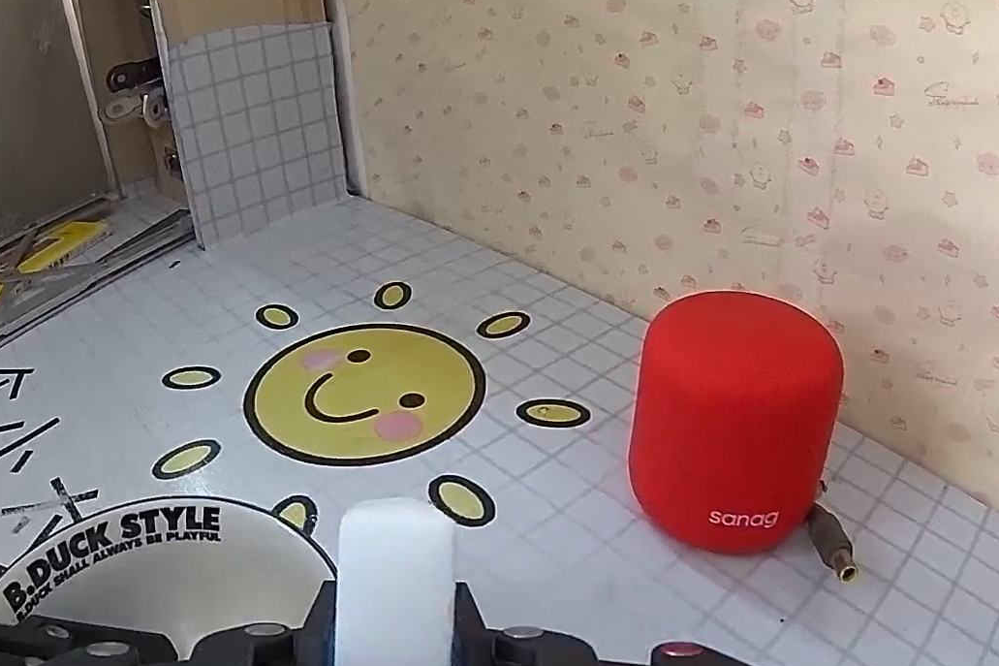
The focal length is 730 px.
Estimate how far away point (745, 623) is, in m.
0.233
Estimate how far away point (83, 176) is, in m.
0.646
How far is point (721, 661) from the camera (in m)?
0.083
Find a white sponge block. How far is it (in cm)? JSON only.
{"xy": [395, 618], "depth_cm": 10.4}
